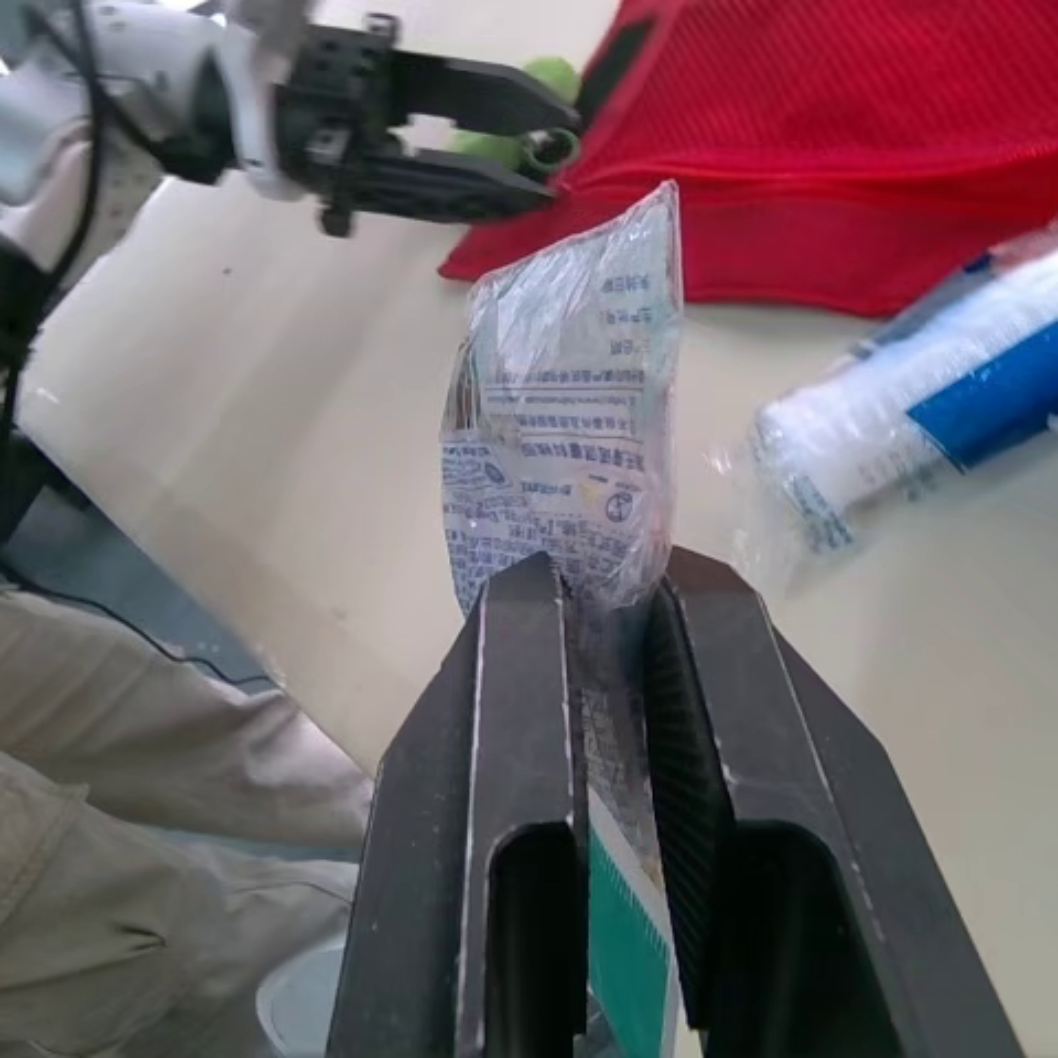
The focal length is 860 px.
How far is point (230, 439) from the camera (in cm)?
43.4
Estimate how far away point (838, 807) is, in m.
0.06
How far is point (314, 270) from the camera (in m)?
0.47
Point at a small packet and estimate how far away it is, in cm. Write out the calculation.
Location: (966, 375)
Edge pixels: (891, 321), (984, 461)
Apparent size = √((984 - 891)² + (461 - 321)²) = 168 px
True size ≈ 4.3 cm
Distance = focal length · true size / apparent size = 860 · 4.3 / 168 = 22.0 cm
